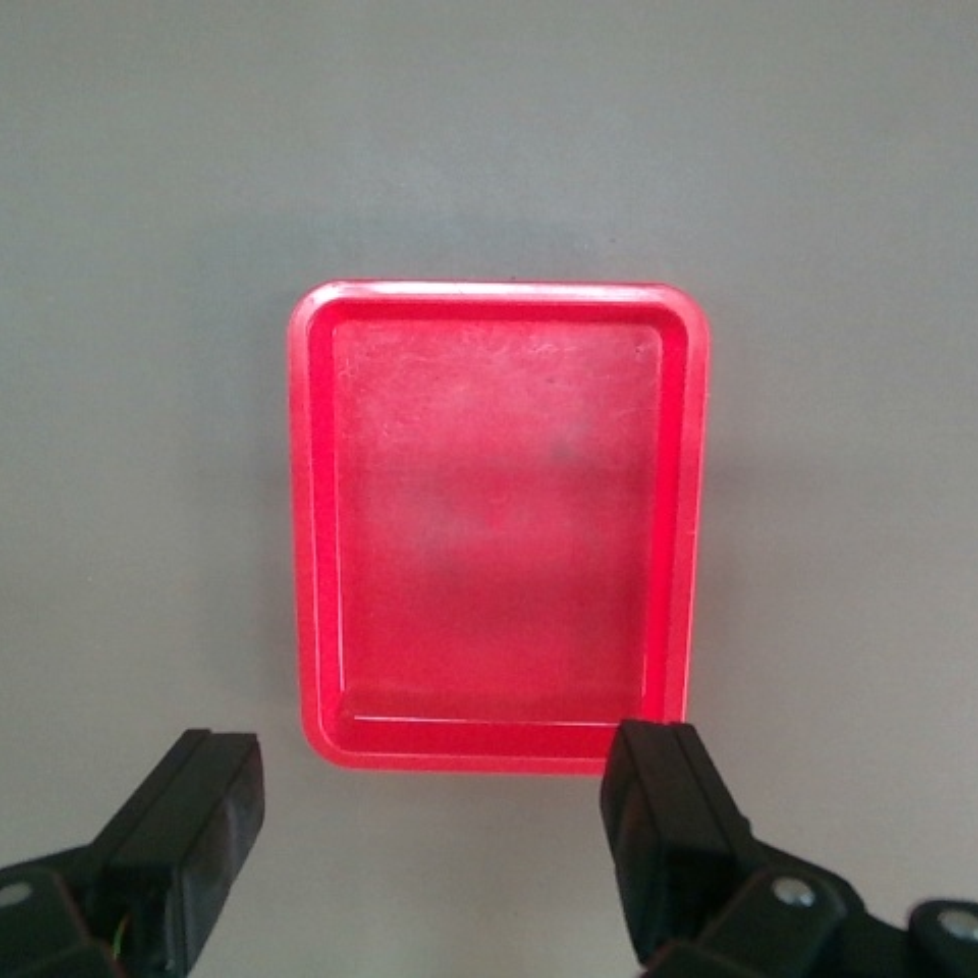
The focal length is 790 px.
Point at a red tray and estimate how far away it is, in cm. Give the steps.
Position in the image: (496, 439)
Edge pixels: (493, 770), (498, 283)
Size in pixels = √((498 − 493)² + (770 − 283)²) = 487 px
Physical size ≈ 33.0 cm
Depth = focal length × physical size ÷ size in pixels = 790 × 33.0 ÷ 487 = 53.5 cm
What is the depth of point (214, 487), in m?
0.548
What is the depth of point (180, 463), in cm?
54.5
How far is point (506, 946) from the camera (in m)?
0.611
